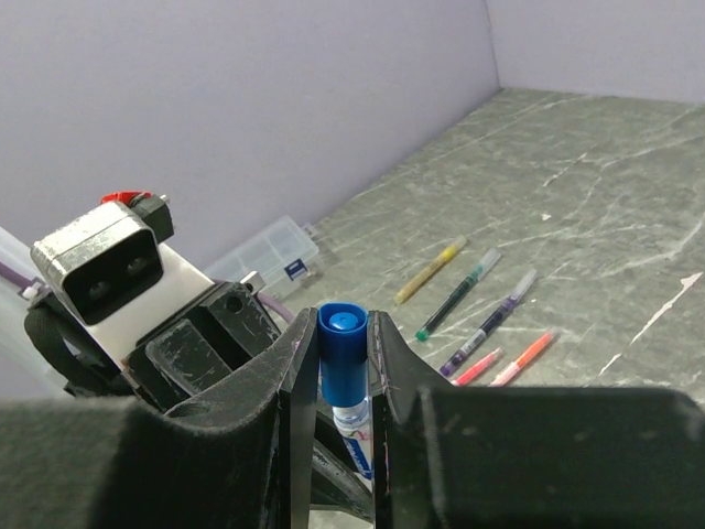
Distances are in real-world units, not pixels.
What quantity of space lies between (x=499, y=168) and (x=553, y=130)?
10.8 centimetres

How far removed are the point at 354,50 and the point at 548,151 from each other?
332 millimetres

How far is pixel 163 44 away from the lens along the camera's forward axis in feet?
2.014

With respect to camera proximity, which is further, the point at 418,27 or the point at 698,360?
the point at 418,27

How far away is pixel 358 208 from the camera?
2.524ft

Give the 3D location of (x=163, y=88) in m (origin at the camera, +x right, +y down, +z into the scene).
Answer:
(-0.248, -0.231, 0.632)

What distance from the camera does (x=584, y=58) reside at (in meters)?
0.718

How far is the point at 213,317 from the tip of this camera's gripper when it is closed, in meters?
0.096

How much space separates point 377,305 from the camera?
572 mm

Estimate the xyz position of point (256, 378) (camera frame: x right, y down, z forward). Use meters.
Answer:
(-0.018, 0.022, 0.092)

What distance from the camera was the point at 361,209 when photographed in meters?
0.760

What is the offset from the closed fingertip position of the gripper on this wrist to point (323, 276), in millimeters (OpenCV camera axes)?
(-39, -2, 517)

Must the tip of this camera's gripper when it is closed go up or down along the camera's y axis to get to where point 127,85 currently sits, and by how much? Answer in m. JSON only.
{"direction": "up", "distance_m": 0.245}

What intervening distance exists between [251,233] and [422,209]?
27.4 centimetres

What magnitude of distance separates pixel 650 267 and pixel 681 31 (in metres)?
0.344

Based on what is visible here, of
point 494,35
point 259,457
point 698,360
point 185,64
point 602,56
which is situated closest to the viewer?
point 259,457

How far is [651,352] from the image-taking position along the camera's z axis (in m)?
0.385

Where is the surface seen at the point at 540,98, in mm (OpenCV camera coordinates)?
(316, -279, 790)

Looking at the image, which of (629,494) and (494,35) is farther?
(494,35)

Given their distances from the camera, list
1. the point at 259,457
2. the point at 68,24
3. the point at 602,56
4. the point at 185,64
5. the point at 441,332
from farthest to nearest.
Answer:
the point at 602,56 > the point at 185,64 > the point at 68,24 > the point at 441,332 > the point at 259,457

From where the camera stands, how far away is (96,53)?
1.913 ft

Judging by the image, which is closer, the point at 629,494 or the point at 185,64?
the point at 629,494

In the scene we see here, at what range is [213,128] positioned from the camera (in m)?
0.680

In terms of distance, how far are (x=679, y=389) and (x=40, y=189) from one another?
0.713 metres

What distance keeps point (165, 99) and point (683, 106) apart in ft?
2.248

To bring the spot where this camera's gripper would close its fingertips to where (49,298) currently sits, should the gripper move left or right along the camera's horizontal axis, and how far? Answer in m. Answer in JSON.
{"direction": "left", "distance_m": 0.165}

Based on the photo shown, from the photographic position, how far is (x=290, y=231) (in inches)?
28.10
